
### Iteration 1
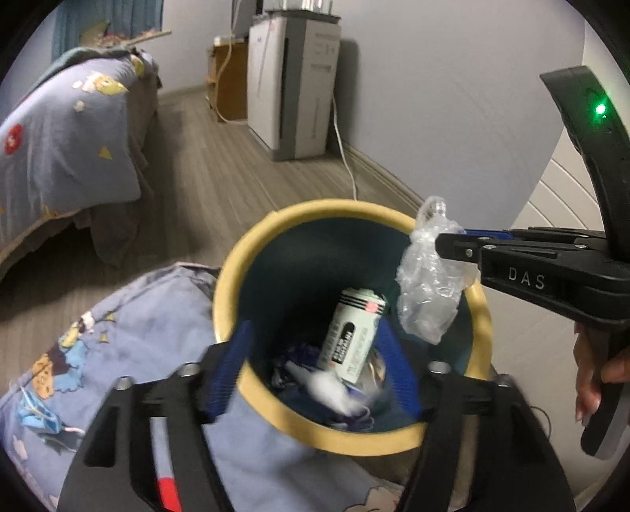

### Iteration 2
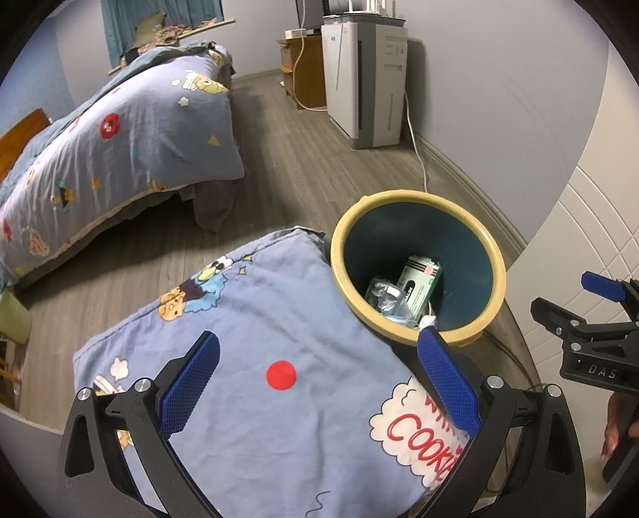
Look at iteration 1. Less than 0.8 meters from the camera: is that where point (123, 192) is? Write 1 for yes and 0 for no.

1

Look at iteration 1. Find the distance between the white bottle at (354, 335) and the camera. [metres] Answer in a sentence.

The depth of the white bottle at (354, 335) is 0.336 meters.

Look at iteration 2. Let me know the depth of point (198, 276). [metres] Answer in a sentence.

Point (198, 276) is at a depth of 0.346 meters.

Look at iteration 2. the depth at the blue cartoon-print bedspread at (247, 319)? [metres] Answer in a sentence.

The depth at the blue cartoon-print bedspread at (247, 319) is 0.306 meters.

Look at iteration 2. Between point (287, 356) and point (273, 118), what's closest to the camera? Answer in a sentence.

In the comparison between point (287, 356) and point (273, 118), the closer to the camera is point (287, 356).

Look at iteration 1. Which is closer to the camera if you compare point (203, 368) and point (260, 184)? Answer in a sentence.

For point (203, 368) versus point (260, 184), closer to the camera is point (203, 368).

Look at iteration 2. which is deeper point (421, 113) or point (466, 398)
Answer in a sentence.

Between point (421, 113) and point (466, 398), the one lying at greater depth is point (421, 113).

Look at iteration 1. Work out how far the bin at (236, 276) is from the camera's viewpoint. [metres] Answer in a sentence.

The bin at (236, 276) is at a depth of 0.198 meters.

